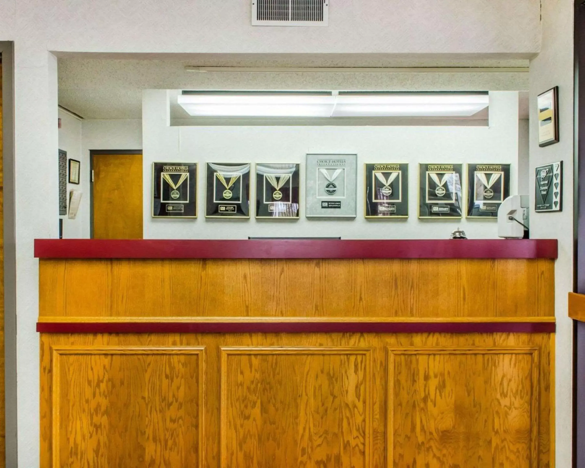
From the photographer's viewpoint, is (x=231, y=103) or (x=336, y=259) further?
(x=231, y=103)

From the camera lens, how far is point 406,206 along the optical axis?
165 inches

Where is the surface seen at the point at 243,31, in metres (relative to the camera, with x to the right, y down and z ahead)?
(-0.27, -1.13, 2.06)

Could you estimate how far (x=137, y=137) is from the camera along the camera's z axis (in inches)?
203

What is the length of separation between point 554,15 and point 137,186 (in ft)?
15.8

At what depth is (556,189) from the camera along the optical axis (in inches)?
75.0

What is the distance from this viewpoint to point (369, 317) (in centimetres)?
193

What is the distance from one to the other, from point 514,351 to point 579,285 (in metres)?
0.46

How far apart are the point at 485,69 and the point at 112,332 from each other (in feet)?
10.3

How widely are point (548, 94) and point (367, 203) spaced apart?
2337 millimetres

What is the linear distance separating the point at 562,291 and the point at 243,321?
5.47 ft

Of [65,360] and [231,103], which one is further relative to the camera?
[231,103]

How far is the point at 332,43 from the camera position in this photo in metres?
2.06

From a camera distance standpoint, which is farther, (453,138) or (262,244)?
(453,138)

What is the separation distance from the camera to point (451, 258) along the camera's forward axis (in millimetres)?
1916

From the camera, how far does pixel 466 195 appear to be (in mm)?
4211

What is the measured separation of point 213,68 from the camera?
9.00 ft

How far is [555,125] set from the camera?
75.0 inches

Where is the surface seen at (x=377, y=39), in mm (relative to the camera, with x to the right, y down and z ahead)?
(476, -1092, 2062)

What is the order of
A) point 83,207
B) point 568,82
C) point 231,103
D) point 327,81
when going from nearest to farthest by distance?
point 568,82 → point 327,81 → point 231,103 → point 83,207

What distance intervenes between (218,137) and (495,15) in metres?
2.92

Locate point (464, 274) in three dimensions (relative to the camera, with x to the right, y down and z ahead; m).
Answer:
(0.90, 0.21, 1.93)

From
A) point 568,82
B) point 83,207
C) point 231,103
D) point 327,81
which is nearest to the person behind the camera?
point 568,82
